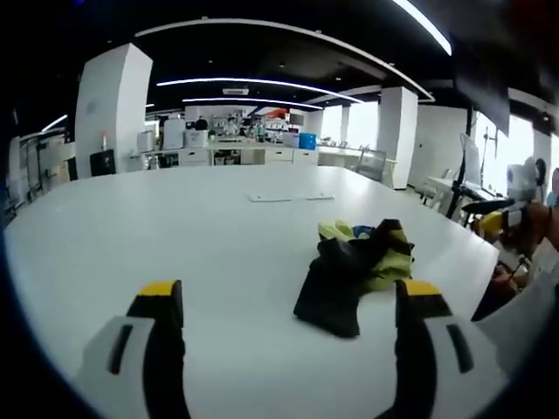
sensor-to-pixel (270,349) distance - 16 centimetres
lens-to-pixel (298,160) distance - 262 centimetres
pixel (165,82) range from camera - 329 centimetres
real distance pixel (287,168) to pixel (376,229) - 88 centimetres
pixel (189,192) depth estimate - 60 centimetres
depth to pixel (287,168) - 109 centimetres
